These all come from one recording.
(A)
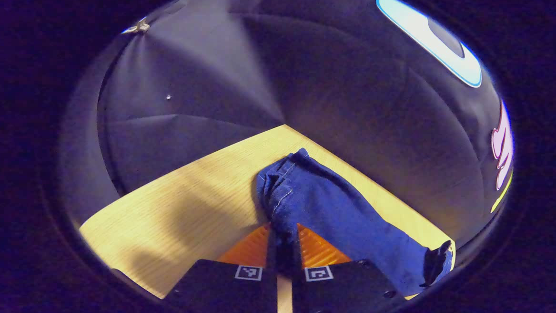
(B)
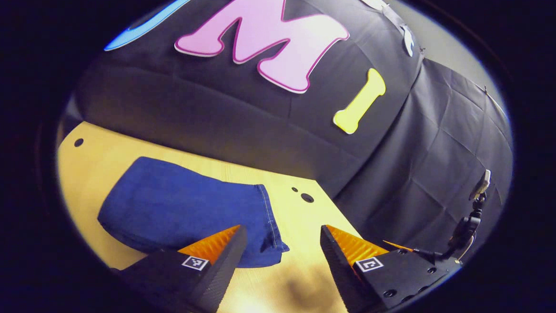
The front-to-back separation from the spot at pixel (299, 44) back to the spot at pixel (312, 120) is 17.3 cm.
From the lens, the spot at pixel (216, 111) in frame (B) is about 34.9 cm away.
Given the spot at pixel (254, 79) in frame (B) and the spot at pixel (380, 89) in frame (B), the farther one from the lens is the spot at pixel (380, 89) in frame (B).
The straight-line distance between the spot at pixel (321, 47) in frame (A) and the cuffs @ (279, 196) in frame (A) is 30.7 cm.
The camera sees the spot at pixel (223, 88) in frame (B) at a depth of 31.9 cm.
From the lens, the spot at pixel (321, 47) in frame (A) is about 21.5 cm away.
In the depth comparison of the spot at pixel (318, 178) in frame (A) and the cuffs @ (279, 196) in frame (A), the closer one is the cuffs @ (279, 196) in frame (A).
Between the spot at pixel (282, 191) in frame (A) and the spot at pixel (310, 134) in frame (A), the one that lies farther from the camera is the spot at pixel (310, 134) in frame (A).
